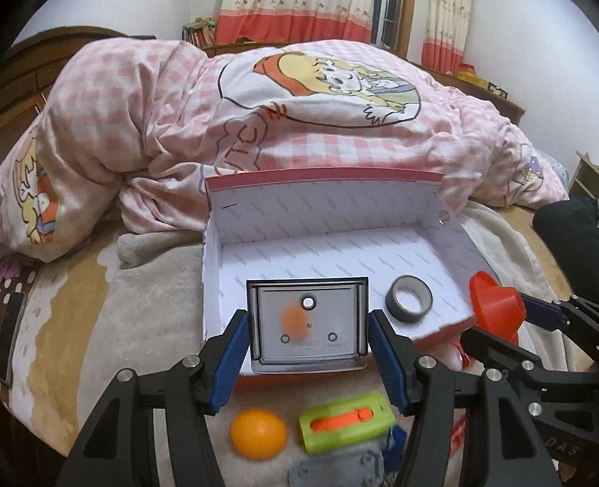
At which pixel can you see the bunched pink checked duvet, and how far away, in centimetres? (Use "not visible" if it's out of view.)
x=303, y=116, 26.0 cm
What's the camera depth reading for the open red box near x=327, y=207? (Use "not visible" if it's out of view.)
The depth is 26.5 cm.
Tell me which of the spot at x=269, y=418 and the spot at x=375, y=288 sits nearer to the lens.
The spot at x=269, y=418 is closest.
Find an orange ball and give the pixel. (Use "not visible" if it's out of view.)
x=258, y=432
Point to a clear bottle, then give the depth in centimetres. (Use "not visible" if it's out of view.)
not visible
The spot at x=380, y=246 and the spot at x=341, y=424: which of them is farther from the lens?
That's the spot at x=380, y=246.
